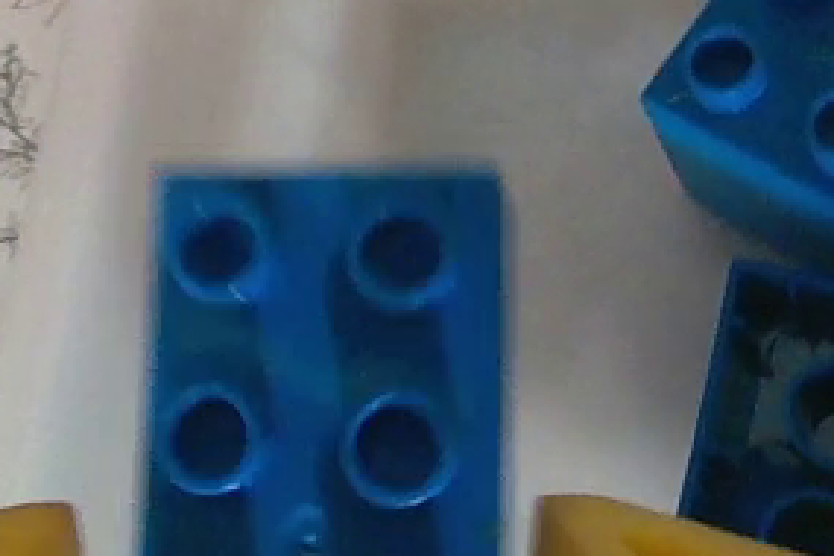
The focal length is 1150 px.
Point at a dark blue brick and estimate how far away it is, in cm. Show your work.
Pixel: (323, 437)
Edges: (147, 497), (498, 497)
Size in pixels = 498 - 147 = 351 px
True size ≈ 2.7 cm
Depth = focal length × true size / size in pixels = 1150 × 2.7 / 351 = 8.8 cm
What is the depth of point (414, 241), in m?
0.09
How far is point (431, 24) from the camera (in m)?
0.20
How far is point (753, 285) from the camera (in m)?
0.14
